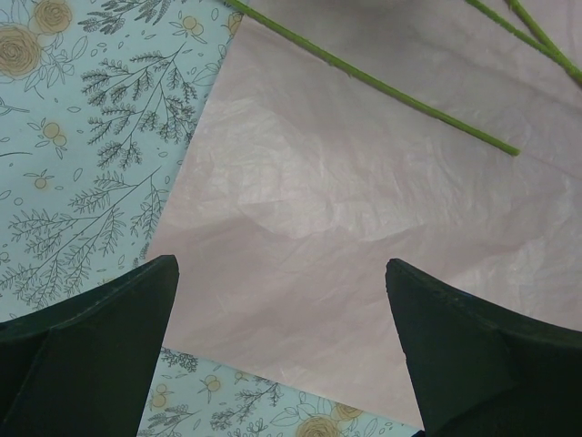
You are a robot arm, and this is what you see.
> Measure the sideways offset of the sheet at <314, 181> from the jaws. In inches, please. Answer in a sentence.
My estimate is 1.0 inches to the right.
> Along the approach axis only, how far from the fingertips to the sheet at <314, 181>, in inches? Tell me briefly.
Approximately 5.3 inches.
